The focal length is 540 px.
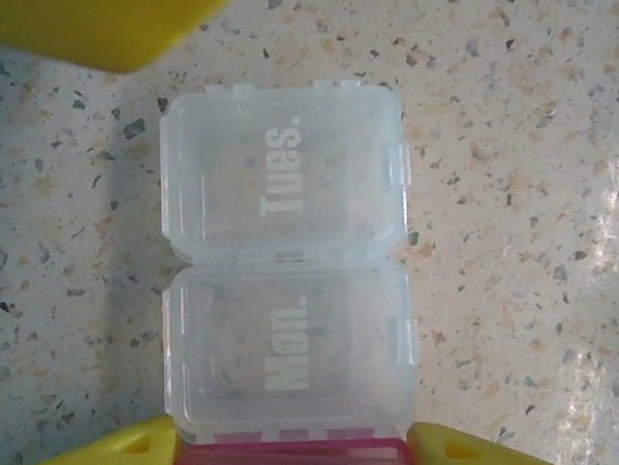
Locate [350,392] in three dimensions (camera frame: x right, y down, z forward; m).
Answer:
(0.006, 0.025, 0.084)

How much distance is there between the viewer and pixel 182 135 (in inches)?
3.53

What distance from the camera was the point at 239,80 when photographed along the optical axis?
11.3 centimetres

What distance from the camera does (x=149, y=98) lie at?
0.111 metres

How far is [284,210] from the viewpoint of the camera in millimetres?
88

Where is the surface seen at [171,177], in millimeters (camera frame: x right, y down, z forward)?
(-23, -9, 88)

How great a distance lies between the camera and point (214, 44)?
0.372 feet

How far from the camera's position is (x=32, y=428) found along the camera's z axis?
0.342 feet

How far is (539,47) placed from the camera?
0.385 feet

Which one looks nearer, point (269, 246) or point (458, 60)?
point (269, 246)

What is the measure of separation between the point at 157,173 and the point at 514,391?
0.283ft

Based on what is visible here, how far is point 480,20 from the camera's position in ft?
0.384

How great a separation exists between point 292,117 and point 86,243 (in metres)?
0.051

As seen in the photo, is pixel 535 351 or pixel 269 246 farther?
pixel 535 351

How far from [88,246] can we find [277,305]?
4.7 centimetres

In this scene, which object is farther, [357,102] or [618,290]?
[618,290]

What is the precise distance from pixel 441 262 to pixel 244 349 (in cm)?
4.8

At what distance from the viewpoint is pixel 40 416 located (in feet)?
0.343

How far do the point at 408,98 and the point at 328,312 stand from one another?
53mm

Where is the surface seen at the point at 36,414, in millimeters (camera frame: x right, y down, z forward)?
(-55, 37, 104)

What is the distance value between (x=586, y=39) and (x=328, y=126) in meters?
0.067
